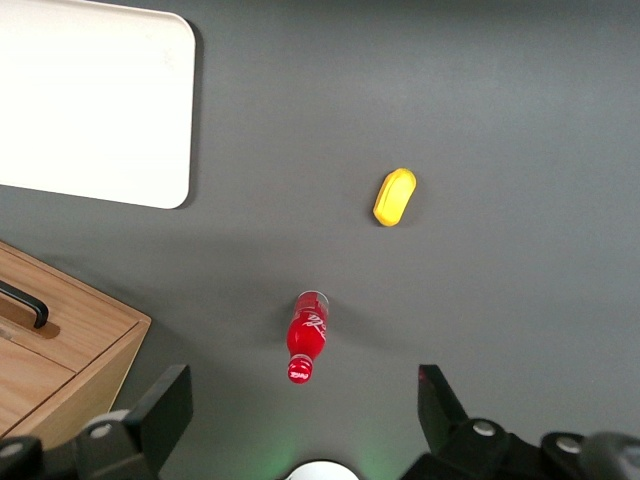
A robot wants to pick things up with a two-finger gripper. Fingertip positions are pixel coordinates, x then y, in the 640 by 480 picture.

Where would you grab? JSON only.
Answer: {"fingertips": [[282, 352], [322, 357]]}

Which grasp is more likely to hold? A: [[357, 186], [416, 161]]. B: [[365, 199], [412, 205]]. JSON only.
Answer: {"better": "B", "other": "slips"}

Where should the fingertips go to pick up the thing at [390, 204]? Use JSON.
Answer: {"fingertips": [[373, 186], [409, 203]]}

